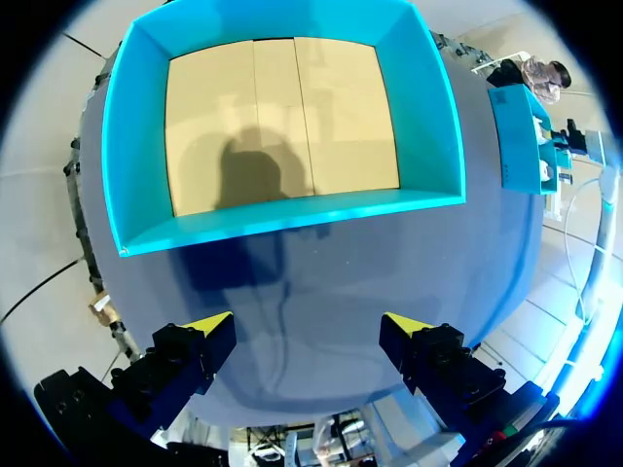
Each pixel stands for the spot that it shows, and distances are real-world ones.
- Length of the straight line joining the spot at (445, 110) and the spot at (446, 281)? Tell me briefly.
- About 381 millimetres.
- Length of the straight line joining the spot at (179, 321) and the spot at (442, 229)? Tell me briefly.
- About 546 millimetres.
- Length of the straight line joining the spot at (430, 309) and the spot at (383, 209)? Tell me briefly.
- About 391 millimetres.
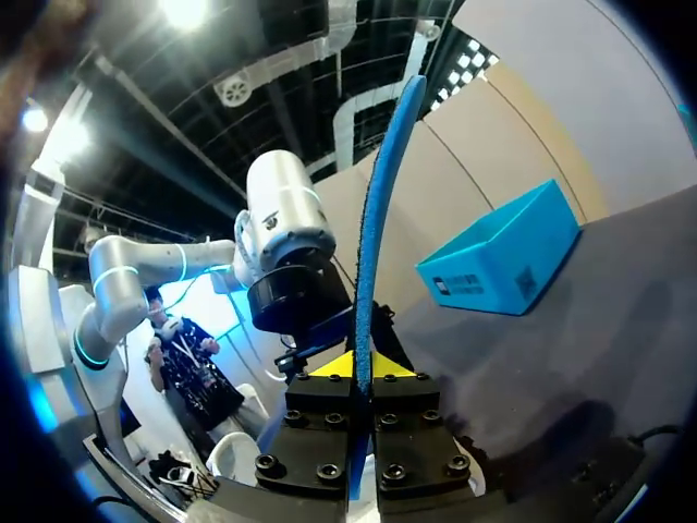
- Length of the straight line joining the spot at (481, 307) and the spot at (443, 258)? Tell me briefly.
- About 134 millimetres.
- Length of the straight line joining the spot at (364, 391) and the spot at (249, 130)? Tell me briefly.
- About 5315 millimetres.
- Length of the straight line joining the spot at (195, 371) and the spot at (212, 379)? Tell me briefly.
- About 126 millimetres.
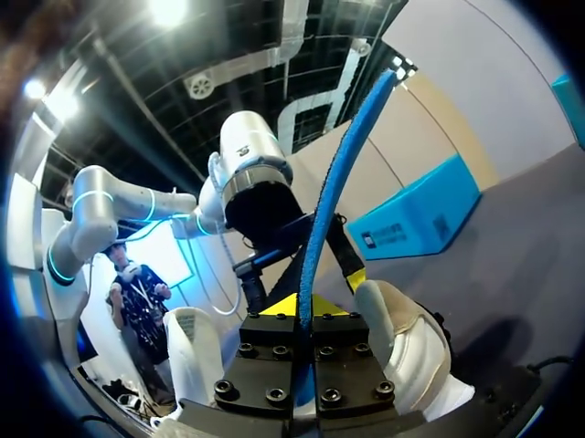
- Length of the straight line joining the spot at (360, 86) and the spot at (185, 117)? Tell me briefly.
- About 4984 millimetres.
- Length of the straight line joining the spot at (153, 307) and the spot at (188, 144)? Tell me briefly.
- About 4786 millimetres.
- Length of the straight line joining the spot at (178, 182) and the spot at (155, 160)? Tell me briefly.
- About 1136 millimetres.
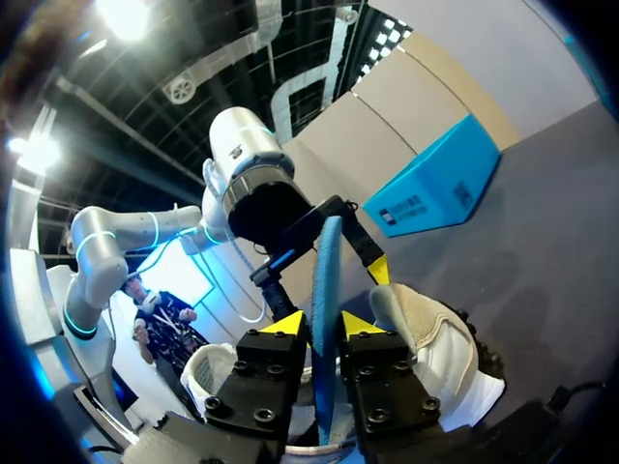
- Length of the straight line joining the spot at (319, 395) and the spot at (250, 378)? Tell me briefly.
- About 52 millimetres.
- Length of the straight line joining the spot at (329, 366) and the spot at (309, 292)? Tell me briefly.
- About 1818 millimetres.
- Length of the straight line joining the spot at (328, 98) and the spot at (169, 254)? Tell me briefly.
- About 6089 millimetres.
